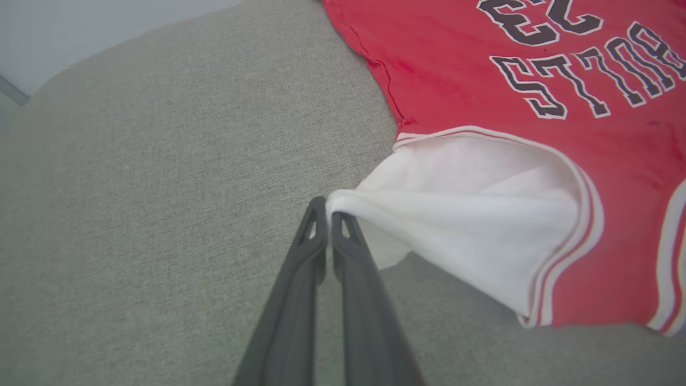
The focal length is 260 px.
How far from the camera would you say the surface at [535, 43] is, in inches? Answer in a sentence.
Seen from the camera, the surface at [535, 43] lies at a depth of 8.5 in.
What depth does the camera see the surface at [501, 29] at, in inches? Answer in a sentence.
The camera sees the surface at [501, 29] at a depth of 9.0 in.
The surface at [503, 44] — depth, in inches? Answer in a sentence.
In camera coordinates, the surface at [503, 44] has a depth of 8.5 in.
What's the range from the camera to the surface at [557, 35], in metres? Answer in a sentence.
The surface at [557, 35] lies at roughly 0.219 m from the camera.
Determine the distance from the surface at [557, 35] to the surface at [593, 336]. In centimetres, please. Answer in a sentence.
The distance of the surface at [557, 35] from the surface at [593, 336] is about 23.4 cm.
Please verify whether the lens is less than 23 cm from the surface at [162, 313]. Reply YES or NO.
YES
